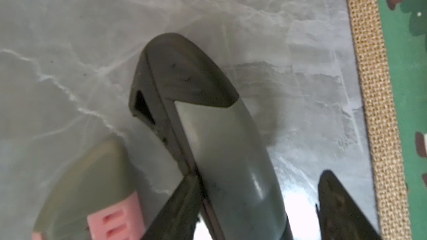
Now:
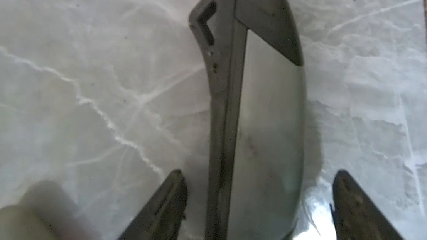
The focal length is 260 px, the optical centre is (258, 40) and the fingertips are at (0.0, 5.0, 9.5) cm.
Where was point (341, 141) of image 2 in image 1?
[287, 95]
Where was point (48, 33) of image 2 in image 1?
[3, 17]
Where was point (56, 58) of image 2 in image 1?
[14, 39]
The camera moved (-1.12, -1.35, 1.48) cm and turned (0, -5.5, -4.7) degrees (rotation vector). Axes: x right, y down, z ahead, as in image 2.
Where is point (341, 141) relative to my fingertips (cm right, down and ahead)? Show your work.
Match in image 1: (287, 95)
Lens distortion: small
Without the rotation = (287, 95) rotated by (0, 5.5, 4.7) degrees = (308, 99)
Parallax in y = 99 - 141 = -42 px
Pixels from centre = 99 - 40 = 59 px
Depth = (focal length * move down - pixels from centre * move ahead) / parallax = (260 * (-1.35) - 59 * 1.48) / (-42) = (-351 - 87.32) / (-42) = -438.32 / (-42) = 10.4 cm
Right of the camera ~ 3.3 cm
Down from the camera ~ 3.8 cm
Offset = (right, down, depth) - fingertips = (3.3, 3.8, 10.4) - (0.0, 5.0, 9.5) = (3.3, -1.2, 0.9) cm
Between the fingers? maybe
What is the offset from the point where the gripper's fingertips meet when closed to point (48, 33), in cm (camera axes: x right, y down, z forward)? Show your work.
Match in image 1: (3, 17)
Lens distortion: small
Without the rotation = (3, 17) rotated by (0, 5.5, 4.7) degrees = (50, 1)
Parallax in y = 1 - 33 = -32 px
Pixels from centre = 1 - 40 = -39 px
Depth = (focal length * move down - pixels from centre * move ahead) / parallax = (260 * (-1.35) - (-39) * 1.48) / (-32) = (-351 - (-57.72)) / (-32) = -293.28 / (-32) = 9.2 cm
Right of the camera = (x - centre x) * depth / focal length = (48 - 258) * 9.2 / 260 = -7.4 cm
Down from the camera = (y - centre y) * depth / focal length = (33 - 40) * 9.2 / 260 = -0.2 cm
Offset = (right, down, depth) - fingertips = (-7.4, -0.2, 9.2) - (0.0, 5.0, 9.5) = (-7.4, -5.2, -0.3) cm
Between the fingers? no
